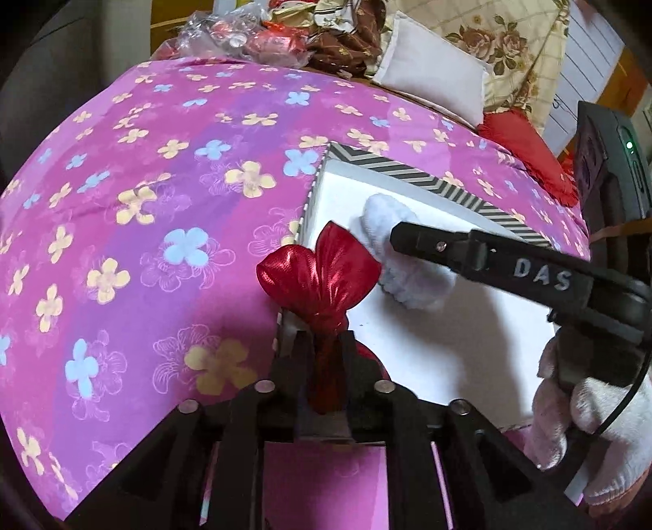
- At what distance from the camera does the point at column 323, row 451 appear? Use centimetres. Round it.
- 12 cm
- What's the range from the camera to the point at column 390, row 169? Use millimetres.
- 224 mm
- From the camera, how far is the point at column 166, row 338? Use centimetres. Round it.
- 13 cm
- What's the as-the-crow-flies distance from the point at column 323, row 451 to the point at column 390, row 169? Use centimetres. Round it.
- 24 cm
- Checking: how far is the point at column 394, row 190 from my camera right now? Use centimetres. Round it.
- 24 cm
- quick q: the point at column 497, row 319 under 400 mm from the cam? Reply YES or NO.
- YES
